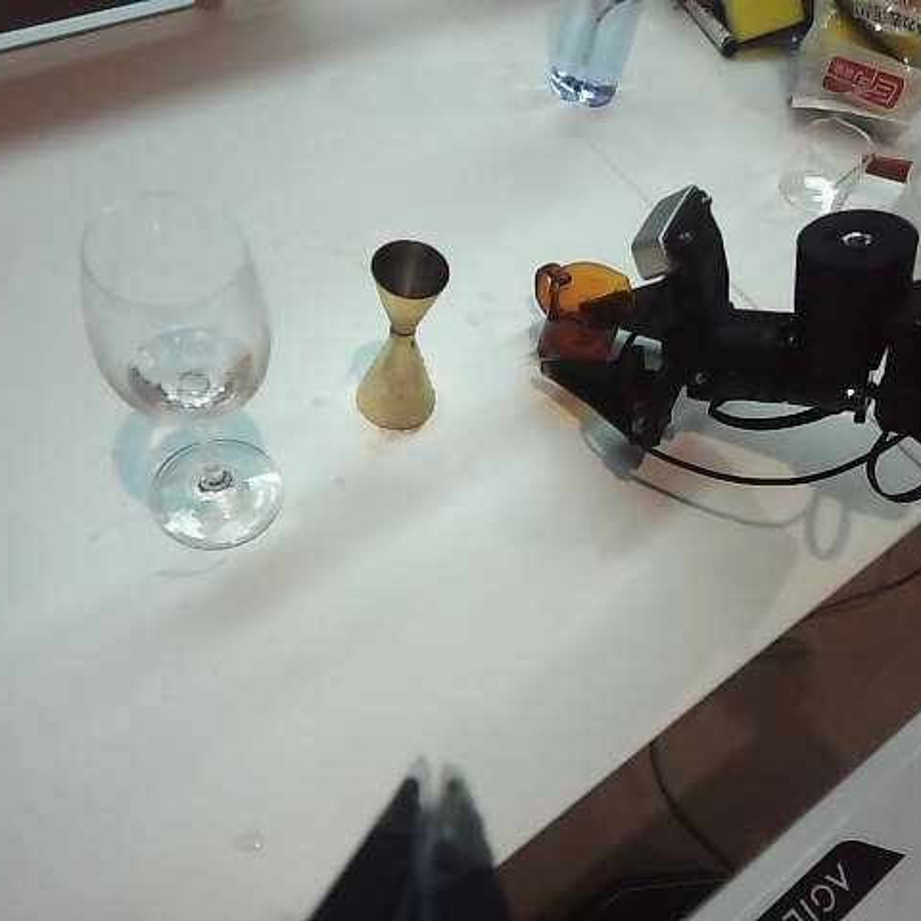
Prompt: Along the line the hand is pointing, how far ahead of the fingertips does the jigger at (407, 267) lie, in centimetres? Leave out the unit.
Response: 40.9

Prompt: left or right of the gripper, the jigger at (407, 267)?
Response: left

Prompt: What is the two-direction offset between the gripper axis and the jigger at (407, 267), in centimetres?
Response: left 5.4, down 6.0

